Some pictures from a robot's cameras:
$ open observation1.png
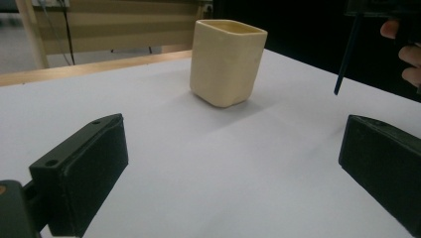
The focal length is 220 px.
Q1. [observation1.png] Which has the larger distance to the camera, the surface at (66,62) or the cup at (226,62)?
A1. surface at (66,62)

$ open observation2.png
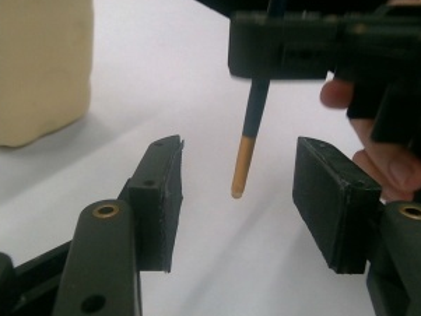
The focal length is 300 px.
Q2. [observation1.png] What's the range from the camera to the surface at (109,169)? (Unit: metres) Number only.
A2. 0.079

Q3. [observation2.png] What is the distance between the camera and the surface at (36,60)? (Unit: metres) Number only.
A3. 0.173

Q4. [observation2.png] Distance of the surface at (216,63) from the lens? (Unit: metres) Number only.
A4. 0.376

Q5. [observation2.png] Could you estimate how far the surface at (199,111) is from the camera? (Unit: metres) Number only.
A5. 0.301

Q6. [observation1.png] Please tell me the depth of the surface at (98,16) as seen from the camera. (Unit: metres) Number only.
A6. 1.353

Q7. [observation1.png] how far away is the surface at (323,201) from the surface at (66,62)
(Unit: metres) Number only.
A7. 1.627

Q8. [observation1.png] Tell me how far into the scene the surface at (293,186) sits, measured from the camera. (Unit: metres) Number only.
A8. 0.221

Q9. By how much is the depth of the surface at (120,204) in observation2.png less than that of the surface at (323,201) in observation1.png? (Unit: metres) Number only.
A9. 0.135

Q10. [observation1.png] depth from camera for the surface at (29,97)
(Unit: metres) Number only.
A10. 0.281

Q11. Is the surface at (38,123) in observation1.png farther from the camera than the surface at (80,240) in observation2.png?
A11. Yes

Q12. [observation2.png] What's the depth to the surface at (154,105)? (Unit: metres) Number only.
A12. 0.287

